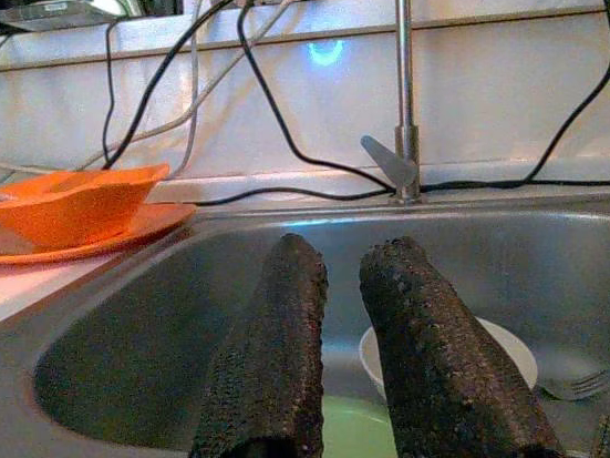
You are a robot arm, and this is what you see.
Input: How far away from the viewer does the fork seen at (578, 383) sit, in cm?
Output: Approximately 43.1 cm
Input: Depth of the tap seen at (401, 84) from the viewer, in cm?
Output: Approximately 47.4 cm
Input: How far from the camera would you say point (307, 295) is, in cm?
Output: Approximately 7.8 cm
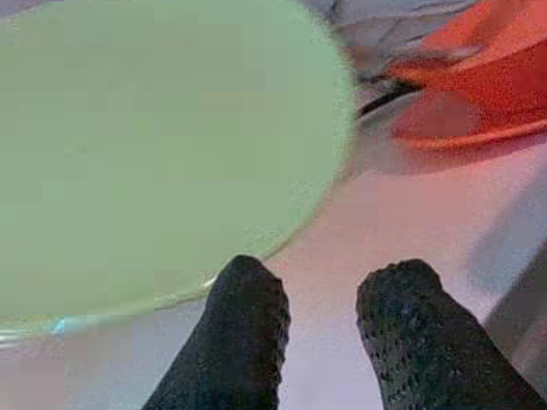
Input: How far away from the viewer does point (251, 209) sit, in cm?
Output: Approximately 18.2 cm
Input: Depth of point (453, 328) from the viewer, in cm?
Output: Approximately 7.5 cm
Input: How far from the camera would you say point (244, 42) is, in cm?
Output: Approximately 26.3 cm
